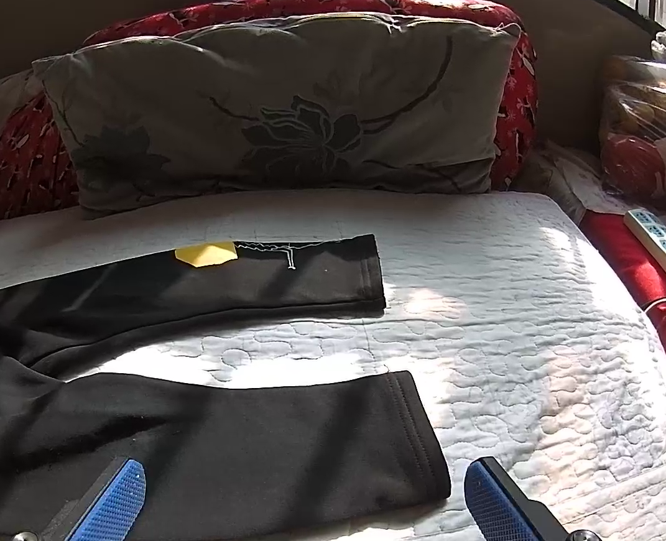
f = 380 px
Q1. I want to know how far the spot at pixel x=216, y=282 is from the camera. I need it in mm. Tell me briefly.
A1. That's 340 millimeters.

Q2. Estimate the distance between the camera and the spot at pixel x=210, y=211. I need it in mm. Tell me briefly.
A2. Depth: 478 millimeters.

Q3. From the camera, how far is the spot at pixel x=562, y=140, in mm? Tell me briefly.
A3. About 841 millimeters.

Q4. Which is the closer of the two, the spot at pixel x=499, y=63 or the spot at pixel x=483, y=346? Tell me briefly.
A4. The spot at pixel x=483, y=346 is closest.

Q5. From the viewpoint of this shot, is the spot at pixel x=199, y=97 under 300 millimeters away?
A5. No

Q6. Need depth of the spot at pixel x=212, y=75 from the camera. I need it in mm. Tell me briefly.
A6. Looks like 418 millimeters.

